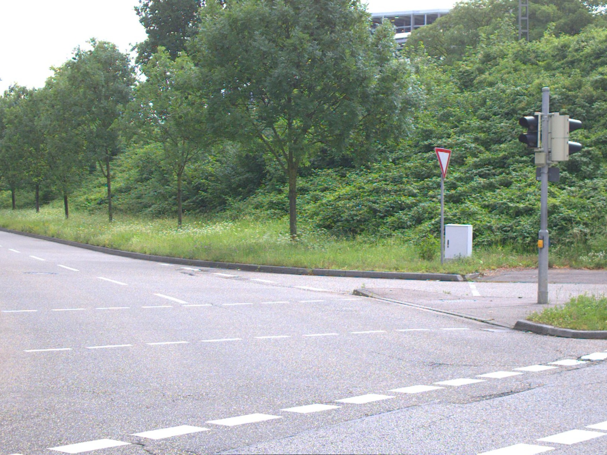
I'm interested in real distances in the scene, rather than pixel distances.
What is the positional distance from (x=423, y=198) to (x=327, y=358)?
26122 mm

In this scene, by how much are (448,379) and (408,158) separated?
34.9 m

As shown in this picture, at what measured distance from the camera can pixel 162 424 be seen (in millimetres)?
9142

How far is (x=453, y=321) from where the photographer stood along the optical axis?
709 inches

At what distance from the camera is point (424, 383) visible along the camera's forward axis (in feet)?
37.5

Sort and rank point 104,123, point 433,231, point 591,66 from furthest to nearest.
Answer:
point 104,123 > point 591,66 > point 433,231

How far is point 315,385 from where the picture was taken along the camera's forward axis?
1131 cm

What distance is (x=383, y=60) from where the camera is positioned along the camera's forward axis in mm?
37460

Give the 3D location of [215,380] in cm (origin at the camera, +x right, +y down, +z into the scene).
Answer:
(-78, 135, 1156)

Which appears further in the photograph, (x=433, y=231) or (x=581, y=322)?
(x=433, y=231)

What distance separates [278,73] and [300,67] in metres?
1.69

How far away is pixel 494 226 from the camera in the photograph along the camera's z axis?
35.3 meters

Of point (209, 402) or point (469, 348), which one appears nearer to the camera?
point (209, 402)

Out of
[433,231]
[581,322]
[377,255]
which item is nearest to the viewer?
[581,322]

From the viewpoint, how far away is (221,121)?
39.6m

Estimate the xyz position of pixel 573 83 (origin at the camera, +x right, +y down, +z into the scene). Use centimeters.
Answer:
(866, -460, 4173)

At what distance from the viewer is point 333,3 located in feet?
123

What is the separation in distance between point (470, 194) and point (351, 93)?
461 cm

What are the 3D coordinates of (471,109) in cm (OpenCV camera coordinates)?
(588, -409, 4546)

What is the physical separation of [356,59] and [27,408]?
2783 centimetres

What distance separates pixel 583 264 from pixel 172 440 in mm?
24982

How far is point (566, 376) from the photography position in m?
12.1

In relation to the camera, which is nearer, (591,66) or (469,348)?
(469,348)
